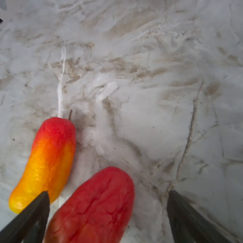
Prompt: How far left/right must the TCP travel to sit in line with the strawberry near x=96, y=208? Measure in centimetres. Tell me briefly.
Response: 0.7 cm to the left, roughly.

